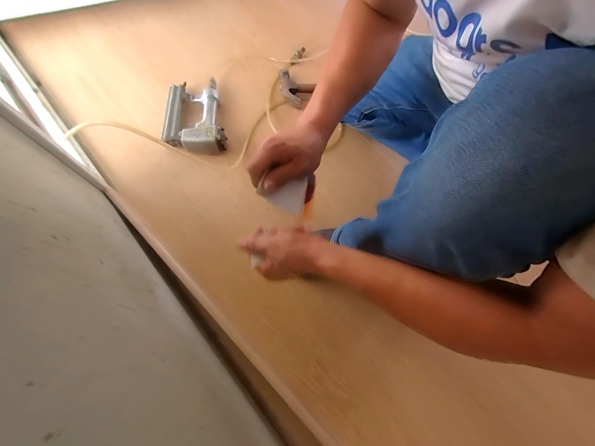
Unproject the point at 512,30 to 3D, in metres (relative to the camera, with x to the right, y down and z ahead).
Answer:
(0.139, -0.125, 0.171)

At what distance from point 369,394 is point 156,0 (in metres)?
1.68

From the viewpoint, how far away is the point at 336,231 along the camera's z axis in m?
0.54

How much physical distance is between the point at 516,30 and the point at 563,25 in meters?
0.02

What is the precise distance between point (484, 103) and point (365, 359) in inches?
22.32

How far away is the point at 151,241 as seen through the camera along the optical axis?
602mm

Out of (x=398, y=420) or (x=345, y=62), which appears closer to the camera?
(x=345, y=62)

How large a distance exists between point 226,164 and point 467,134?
658 millimetres

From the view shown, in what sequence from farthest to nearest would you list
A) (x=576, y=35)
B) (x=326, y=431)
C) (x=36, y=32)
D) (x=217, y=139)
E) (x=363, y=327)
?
(x=36, y=32) → (x=217, y=139) → (x=363, y=327) → (x=326, y=431) → (x=576, y=35)

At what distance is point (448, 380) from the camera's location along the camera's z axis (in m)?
0.56

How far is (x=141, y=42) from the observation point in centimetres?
109.2

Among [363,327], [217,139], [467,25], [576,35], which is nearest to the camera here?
[576,35]

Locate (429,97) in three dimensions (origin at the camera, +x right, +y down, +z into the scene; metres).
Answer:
(0.274, -0.261, 0.545)

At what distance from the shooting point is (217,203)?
2.264 feet

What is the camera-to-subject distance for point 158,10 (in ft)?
3.85

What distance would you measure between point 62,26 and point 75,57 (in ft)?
0.68

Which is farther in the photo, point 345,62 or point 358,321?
point 358,321

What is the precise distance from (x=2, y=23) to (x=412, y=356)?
191.1 cm

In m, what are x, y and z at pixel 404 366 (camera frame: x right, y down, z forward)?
(0.233, 0.314, 0.576)

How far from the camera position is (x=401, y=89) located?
584 millimetres

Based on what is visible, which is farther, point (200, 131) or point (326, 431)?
point (200, 131)

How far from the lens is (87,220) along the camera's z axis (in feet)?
1.34

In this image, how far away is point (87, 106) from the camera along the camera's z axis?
35.32 inches
